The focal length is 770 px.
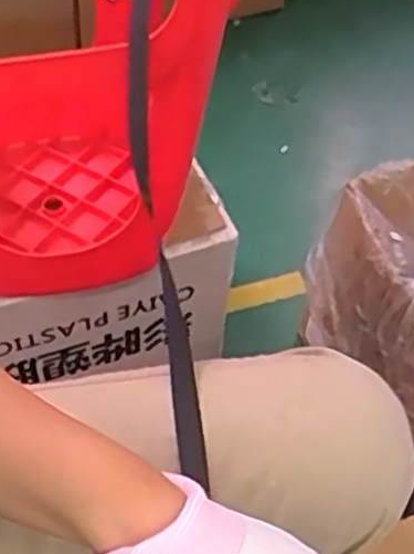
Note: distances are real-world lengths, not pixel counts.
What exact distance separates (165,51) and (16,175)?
1.333ft

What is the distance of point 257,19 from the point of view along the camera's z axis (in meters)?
1.922

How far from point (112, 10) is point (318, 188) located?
0.732 m

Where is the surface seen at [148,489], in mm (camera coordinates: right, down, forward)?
(-26, 95, 338)

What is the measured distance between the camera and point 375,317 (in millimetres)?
998

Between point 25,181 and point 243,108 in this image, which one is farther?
point 243,108

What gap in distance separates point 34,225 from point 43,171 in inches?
3.81

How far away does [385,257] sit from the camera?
97.8 centimetres

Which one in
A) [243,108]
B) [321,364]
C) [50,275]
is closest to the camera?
[321,364]

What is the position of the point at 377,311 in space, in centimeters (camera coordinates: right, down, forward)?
(20.7, 4.5, 99.7)

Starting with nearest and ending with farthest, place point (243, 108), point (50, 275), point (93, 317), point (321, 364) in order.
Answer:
point (321, 364) → point (50, 275) → point (93, 317) → point (243, 108)

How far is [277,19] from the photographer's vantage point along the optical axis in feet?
6.232

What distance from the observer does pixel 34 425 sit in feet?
1.162

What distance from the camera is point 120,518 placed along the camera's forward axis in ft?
1.063

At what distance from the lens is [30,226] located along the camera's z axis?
98.1 centimetres

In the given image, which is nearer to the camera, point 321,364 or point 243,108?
point 321,364

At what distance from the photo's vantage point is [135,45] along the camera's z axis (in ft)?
2.041

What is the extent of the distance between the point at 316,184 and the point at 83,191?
592 mm

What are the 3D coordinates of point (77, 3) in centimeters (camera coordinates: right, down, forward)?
(-26.2, -53.9, 157.0)

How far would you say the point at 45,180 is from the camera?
3.368 feet

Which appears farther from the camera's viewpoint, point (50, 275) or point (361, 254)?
point (361, 254)

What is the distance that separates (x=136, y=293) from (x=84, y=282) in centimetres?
11.4

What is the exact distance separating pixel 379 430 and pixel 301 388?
0.170 feet
